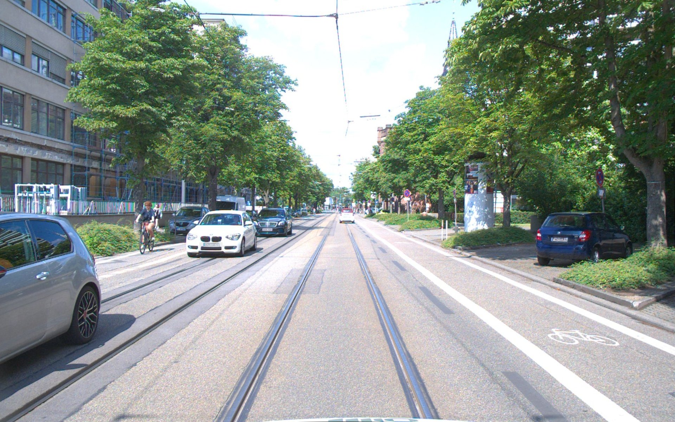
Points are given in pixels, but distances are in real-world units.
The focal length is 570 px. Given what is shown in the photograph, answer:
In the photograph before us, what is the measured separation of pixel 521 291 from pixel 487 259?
702 centimetres

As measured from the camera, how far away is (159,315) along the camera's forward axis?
8032mm

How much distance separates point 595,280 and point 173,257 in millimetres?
12184

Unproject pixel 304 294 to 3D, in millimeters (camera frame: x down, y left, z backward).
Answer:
(1471, 671, -10056)

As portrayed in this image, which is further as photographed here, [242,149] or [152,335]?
[242,149]

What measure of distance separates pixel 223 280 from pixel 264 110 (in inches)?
946

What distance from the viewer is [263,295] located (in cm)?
998

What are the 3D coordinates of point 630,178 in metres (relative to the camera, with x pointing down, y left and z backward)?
(-1.08, -11.18, -22.07)

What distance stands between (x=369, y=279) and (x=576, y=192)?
65.1ft

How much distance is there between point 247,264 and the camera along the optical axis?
605 inches

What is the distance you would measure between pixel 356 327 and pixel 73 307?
343 centimetres

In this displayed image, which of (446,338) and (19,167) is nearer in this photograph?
(446,338)

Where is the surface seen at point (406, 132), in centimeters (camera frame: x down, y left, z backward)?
(-561, -502, -4468)

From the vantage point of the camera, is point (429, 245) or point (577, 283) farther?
point (429, 245)

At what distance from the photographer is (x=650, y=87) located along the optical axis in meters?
13.2

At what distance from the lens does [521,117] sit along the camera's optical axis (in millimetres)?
27557

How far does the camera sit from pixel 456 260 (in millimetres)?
17995

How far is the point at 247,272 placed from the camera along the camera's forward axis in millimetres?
13626

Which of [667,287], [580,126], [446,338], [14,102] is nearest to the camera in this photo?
[446,338]

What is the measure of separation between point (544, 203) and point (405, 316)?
91.2ft

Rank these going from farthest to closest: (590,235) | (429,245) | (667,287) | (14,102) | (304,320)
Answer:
(14,102) → (429,245) → (590,235) → (667,287) → (304,320)

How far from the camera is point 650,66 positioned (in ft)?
47.4

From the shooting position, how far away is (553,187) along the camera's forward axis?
3214 cm
